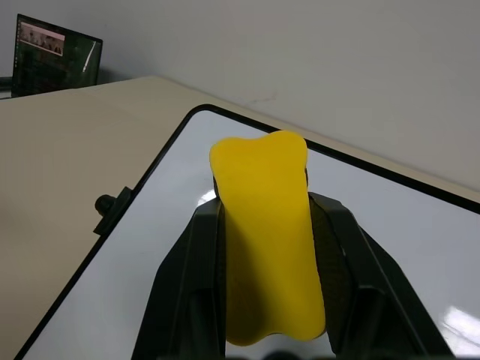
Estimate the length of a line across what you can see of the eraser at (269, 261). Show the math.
True span ≈ 6.3 cm
Opposite edges: (257, 138), (276, 333)
Span in pixels = √((276 - 257)² + (333 - 138)²) = 196 px
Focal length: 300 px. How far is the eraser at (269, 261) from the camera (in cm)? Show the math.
Depth = focal length · true span / span in pixels = 300 · 6.3 / 196 = 9.6 cm
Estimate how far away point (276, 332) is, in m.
0.085
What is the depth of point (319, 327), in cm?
8.3
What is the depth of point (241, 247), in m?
0.091
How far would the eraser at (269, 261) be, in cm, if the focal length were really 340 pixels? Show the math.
Depth = focal length · true span / span in pixels = 340 · 6.3 / 196 = 10.9 cm
